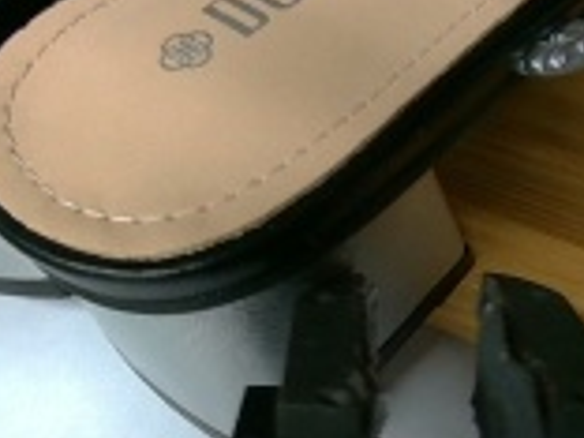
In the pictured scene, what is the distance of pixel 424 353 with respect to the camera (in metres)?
0.140

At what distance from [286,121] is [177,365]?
0.032m

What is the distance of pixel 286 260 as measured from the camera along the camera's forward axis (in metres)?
0.073

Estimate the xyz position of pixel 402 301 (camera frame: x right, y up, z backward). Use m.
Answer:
(0.015, -0.011, -0.107)

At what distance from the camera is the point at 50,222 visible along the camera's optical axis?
7.5cm

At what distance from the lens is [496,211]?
144mm

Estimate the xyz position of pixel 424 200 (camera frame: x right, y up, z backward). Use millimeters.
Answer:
(16, 2, -97)

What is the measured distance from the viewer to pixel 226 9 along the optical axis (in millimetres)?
87

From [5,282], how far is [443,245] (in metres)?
0.095

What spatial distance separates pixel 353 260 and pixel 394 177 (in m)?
0.017

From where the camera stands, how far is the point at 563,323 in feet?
0.280

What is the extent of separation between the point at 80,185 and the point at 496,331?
4.7 centimetres

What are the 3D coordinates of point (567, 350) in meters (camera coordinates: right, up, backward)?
(0.028, -0.013, -0.080)

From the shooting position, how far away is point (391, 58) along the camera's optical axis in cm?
8.1

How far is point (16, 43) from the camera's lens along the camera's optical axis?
0.089 meters

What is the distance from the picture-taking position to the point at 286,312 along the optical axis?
0.282ft
